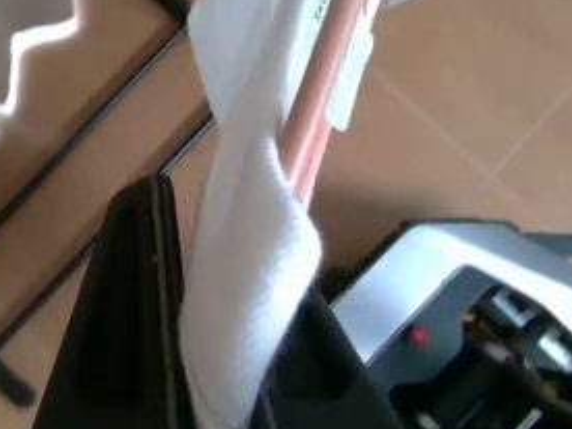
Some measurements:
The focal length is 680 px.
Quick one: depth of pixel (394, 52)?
141.2 centimetres

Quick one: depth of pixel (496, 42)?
144.7 centimetres

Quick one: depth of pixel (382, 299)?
107.2 centimetres

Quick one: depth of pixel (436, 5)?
144.0 centimetres

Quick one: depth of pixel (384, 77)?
139.9 centimetres

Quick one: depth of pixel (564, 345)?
116.0 centimetres

